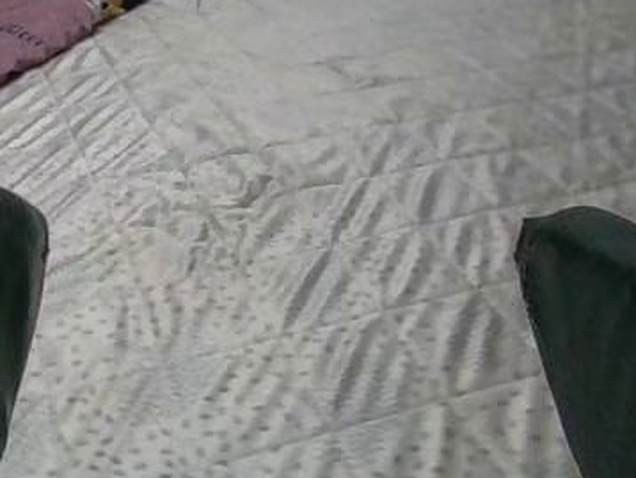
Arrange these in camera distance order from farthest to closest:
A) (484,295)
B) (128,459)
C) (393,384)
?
1. (484,295)
2. (393,384)
3. (128,459)

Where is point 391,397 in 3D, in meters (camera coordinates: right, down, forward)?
(0.055, 0.120, 0.573)

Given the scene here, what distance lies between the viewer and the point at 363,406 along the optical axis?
22.23 inches

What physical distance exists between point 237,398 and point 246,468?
0.060 metres

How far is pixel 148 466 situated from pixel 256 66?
645mm

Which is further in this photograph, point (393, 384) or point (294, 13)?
point (294, 13)

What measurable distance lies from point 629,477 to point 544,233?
32 millimetres

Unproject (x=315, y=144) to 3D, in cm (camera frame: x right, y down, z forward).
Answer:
(-0.4, -11.1, 85.4)

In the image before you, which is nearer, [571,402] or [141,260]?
[571,402]

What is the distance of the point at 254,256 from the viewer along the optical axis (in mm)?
690

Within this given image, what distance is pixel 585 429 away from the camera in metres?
0.093

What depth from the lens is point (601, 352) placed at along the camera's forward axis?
0.287 ft

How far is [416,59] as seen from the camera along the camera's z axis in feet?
3.428

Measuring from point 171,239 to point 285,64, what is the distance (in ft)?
1.347

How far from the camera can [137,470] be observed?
50.6 centimetres

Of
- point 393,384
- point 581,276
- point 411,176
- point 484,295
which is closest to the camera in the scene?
point 581,276

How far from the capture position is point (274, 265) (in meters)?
0.683

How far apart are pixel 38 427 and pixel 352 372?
0.806ft

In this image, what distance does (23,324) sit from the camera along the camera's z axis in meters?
0.090

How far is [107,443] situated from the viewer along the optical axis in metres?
0.521

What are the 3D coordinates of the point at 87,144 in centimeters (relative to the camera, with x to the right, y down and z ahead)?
(-27.4, -11.2, 83.3)

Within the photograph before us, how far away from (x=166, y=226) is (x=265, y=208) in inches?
4.12

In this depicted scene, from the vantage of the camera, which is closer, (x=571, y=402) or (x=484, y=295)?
(x=571, y=402)
